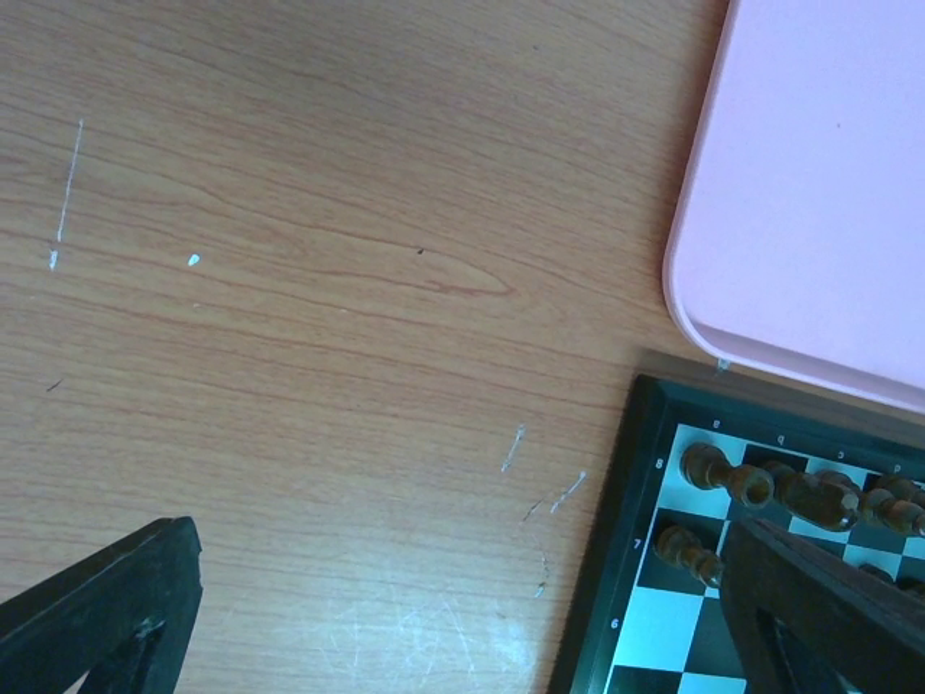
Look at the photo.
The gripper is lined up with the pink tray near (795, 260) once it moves 14.0 cm to the right and 0.7 cm up.
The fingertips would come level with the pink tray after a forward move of 15.8 cm.
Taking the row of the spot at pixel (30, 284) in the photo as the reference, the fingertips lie below it.
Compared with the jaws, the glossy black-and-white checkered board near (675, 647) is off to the right.
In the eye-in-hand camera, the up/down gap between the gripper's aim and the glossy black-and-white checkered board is 12.7 cm down.
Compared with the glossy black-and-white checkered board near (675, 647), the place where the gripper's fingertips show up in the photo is higher.
